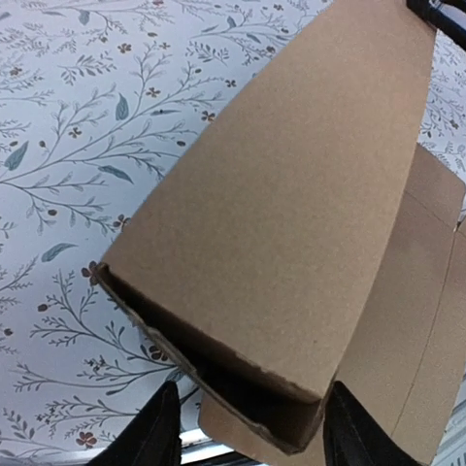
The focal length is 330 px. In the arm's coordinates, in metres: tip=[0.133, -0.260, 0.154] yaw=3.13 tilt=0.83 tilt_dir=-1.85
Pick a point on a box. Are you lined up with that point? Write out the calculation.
Box: at (246, 264)
Spot straight below the gripper: (196, 368)
Offset right in the image: about -0.008 m (as if seen from straight overhead; perspective puts the point's pixel right of the landing spot)
Offset up in the image: about 0.037 m
Image right, in the arm's axes = (cos(yaw), sin(yaw)) = (cos(3.13), sin(3.13)) = (-1.000, 0.012)
Image up, in the arm's axes = (-sin(yaw), cos(yaw)) = (-0.012, -1.000)
Move = offset right * image right + offset up * image up = -0.008 * (-1.000, 0.012) + 0.037 * (-0.012, -1.000) = (0.008, -0.037) m
Target = tip + move = (0.133, -0.260) + (0.008, -0.037) = (0.141, -0.297) m
Length of the move = sqrt(0.008^2 + (-0.037)^2) = 0.038 m
Lined up (within 0.02 m)? 0.038 >= 0.02, so no
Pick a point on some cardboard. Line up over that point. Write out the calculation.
Cardboard: at (403, 363)
Spot straight below the gripper: (196, 368)
Offset right in the image: about 0.180 m
Offset up in the image: about -0.005 m
Image right, in the arm's axes = (cos(yaw), sin(yaw)) = (cos(3.13), sin(3.13)) = (-1.000, 0.012)
Image up, in the arm's axes = (-sin(yaw), cos(yaw)) = (-0.012, -1.000)
Move = offset right * image right + offset up * image up = 0.180 * (-1.000, 0.012) + (-0.005) * (-0.012, -1.000) = (-0.180, 0.007) m
Target = tip + move = (0.133, -0.260) + (-0.180, 0.007) = (-0.047, -0.253) m
Length of the move = sqrt((-0.180)^2 + 0.007^2) = 0.180 m
Lined up before moving (within 0.02 m)? 0.180 >= 0.02, so no
